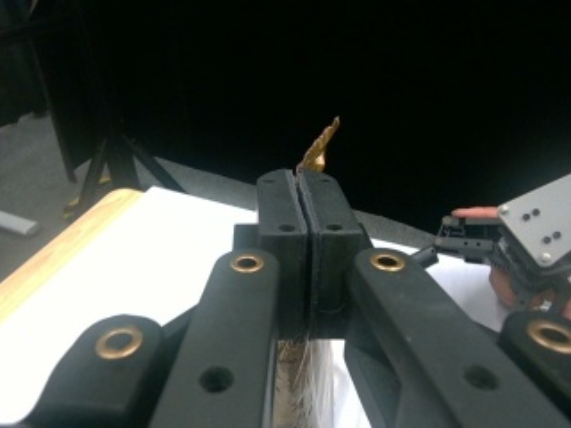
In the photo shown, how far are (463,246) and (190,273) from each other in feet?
0.952

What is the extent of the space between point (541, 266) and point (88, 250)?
46.8 cm

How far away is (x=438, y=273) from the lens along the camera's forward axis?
0.453m

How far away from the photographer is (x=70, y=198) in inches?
63.72

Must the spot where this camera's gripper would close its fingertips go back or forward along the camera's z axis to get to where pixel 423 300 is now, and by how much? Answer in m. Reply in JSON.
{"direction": "back", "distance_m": 0.041}

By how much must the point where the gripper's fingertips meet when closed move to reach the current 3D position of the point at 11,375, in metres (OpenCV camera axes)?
(-0.249, 0.152, 0.231)

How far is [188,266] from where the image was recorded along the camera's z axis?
45.7 centimetres

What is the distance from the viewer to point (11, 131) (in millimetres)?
2103

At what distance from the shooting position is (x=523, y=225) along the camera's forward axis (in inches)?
11.39

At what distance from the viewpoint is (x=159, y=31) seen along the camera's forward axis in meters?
1.247

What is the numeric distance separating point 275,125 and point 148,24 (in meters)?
0.540

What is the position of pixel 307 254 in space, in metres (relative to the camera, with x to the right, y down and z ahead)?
(0.005, 0.009, 0.089)

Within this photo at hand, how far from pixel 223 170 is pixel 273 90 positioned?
0.389 metres

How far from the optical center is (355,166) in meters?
1.200

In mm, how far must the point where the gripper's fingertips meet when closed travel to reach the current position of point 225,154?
1321

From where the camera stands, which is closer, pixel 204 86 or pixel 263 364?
pixel 263 364

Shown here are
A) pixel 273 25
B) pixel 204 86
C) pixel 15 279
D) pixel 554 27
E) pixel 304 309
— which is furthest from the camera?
pixel 204 86

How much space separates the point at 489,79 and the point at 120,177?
1.267m

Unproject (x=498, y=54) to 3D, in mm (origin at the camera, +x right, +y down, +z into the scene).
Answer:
(487, -365, 902)

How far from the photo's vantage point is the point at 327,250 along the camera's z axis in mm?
84

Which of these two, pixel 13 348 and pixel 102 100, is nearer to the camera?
pixel 13 348

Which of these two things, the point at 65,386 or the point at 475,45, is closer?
the point at 65,386

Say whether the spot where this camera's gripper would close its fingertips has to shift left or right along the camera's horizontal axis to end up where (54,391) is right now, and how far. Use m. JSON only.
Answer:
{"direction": "left", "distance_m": 0.030}

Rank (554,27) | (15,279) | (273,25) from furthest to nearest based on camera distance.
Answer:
(273,25)
(554,27)
(15,279)

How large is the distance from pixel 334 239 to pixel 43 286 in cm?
44.8

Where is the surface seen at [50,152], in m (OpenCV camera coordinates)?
(-1.205, -0.317, 1.927)

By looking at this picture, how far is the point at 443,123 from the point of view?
1.029 m
